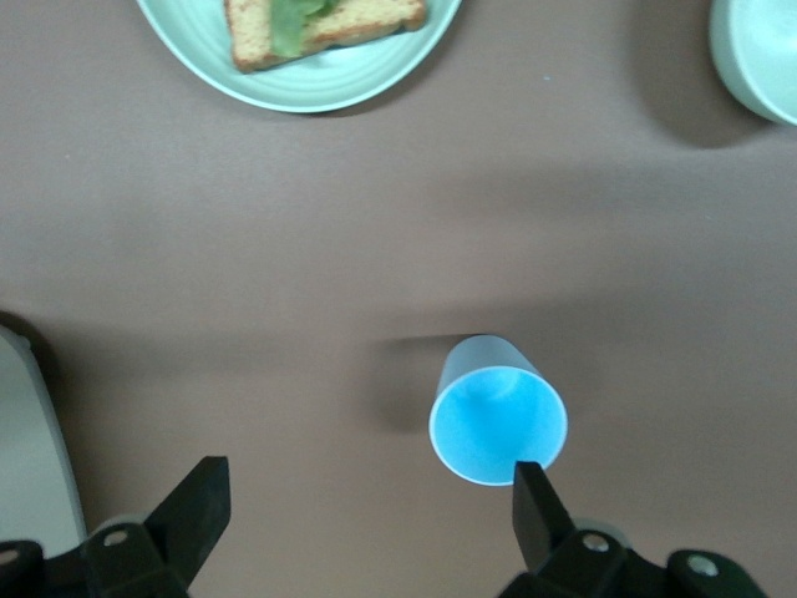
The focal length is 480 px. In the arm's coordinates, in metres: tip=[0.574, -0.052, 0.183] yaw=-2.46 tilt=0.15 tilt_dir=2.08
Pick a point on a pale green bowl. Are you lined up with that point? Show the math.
Pale green bowl: at (754, 31)
Spot straight below the gripper: (394, 328)
Offset right in the image: about 0.215 m
Offset up in the image: about 0.182 m
Image right, in the arm's axes = (cos(yaw), sin(yaw)) = (cos(-2.46), sin(-2.46)) = (-0.777, -0.630)
Image up, in the arm's axes = (-sin(yaw), cos(yaw)) = (0.630, -0.777)
Move = offset right * image right + offset up * image up = 0.215 * (-0.777, -0.630) + 0.182 * (0.630, -0.777) = (-0.052, -0.277) m
Target = tip + move = (0.574, -0.052) + (-0.052, -0.277) = (0.522, -0.329) m
Distance to move = sqrt((-0.052)^2 + (-0.277)^2) = 0.282 m
Lined up (within 0.02 m)? 0.282 >= 0.02, so no
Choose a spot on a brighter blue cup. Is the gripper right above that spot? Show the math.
Brighter blue cup: at (496, 417)
Spot straight below the gripper: (394, 328)
Offset right in the image: about 0.072 m
Offset up in the image: about -0.062 m
Image right, in the arm's axes = (cos(yaw), sin(yaw)) = (cos(-2.46), sin(-2.46)) = (-0.777, -0.630)
Image up, in the arm's axes = (-sin(yaw), cos(yaw)) = (0.630, -0.777)
Move = offset right * image right + offset up * image up = 0.072 * (-0.777, -0.630) + (-0.062) * (0.630, -0.777) = (-0.095, 0.003) m
Target = tip + move = (0.574, -0.052) + (-0.095, 0.003) = (0.479, -0.049) m
Distance to move = sqrt((-0.095)^2 + 0.003^2) = 0.095 m
Lined up (within 0.02 m)? 0.095 >= 0.02, so no
